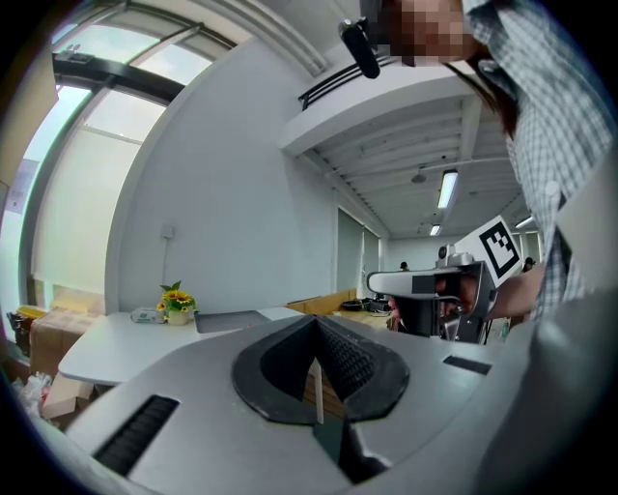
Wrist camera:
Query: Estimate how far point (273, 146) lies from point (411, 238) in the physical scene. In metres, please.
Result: 4.17 m
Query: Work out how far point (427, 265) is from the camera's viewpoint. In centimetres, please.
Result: 336 cm
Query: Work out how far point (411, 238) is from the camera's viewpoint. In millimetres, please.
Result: 3699 mm
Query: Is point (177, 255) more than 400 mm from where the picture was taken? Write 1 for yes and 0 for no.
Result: 1
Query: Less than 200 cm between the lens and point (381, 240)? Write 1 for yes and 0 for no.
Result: 0
